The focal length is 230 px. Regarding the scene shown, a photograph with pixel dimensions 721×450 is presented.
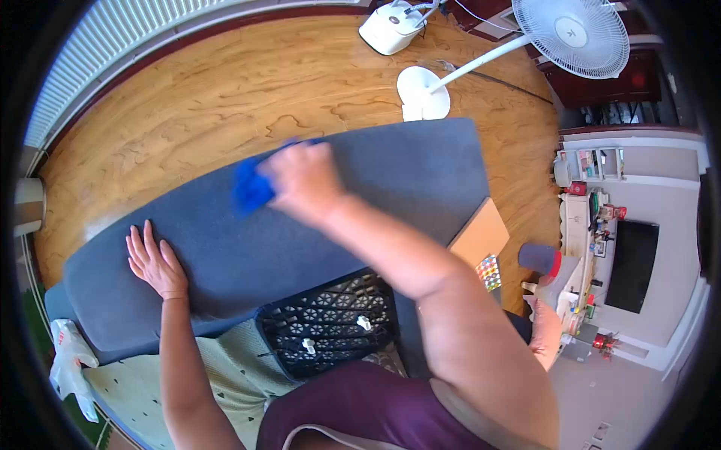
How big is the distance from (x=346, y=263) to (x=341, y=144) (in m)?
0.21

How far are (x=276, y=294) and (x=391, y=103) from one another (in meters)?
1.11

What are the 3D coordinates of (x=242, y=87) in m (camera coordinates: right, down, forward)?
(-0.577, -0.657, 0.811)

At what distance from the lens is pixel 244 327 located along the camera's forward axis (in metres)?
0.51

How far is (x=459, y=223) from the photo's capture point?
1.572 feet

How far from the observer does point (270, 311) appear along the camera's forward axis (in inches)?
19.93

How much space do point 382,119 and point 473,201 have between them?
2.563 ft

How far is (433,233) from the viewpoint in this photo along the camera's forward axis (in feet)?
1.48

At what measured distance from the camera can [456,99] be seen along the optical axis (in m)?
1.32

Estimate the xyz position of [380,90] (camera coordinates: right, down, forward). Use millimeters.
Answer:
(76, -745, 1085)

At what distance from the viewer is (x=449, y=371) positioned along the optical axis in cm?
18.8

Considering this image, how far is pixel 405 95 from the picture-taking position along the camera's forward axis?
1130 millimetres

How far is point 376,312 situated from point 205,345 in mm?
517

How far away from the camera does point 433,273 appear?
0.30 metres

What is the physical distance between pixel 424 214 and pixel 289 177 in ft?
0.87

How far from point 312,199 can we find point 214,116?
884mm

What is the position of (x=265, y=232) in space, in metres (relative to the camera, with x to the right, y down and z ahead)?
(-0.158, 0.006, 0.338)

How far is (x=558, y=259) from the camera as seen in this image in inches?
66.30
